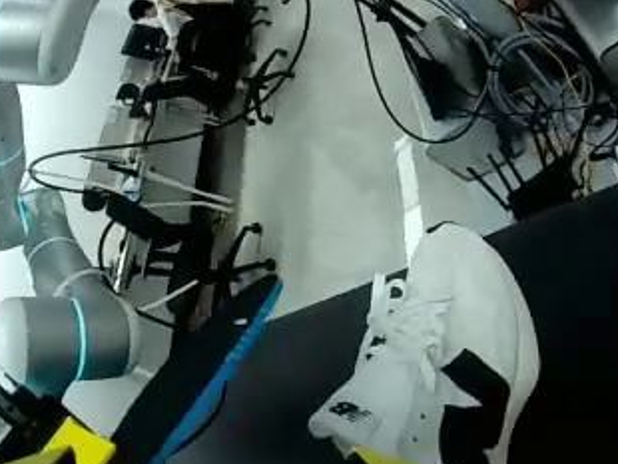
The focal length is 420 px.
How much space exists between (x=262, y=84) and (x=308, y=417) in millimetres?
2866

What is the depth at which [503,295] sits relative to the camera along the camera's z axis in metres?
0.285

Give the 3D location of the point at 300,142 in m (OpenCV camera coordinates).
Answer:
(-0.039, -0.549, 2.549)

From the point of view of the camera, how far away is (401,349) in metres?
0.273

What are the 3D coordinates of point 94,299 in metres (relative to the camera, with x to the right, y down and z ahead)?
(-0.256, 0.077, 0.453)

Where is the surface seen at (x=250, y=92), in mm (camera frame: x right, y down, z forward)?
(-397, -1068, 3068)

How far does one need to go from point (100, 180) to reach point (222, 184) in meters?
1.036

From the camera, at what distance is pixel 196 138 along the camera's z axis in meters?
4.122

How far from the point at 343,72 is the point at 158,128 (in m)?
2.053

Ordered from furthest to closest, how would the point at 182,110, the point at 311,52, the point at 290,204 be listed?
1. the point at 182,110
2. the point at 311,52
3. the point at 290,204

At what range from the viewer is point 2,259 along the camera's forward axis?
8.526ft

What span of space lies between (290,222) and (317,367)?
74.50 inches

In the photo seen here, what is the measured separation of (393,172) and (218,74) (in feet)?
5.642

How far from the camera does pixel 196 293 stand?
2264 mm

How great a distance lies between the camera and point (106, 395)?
2.776 m

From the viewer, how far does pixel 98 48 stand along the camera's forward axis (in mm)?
3720

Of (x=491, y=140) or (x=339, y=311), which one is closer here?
(x=339, y=311)

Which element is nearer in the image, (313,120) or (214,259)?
(313,120)

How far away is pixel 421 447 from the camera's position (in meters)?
0.221

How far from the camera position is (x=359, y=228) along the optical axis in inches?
71.95

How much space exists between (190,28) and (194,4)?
33.13 inches

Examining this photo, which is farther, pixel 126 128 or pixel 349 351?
pixel 126 128

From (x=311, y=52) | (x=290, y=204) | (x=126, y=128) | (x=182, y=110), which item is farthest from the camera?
(x=182, y=110)
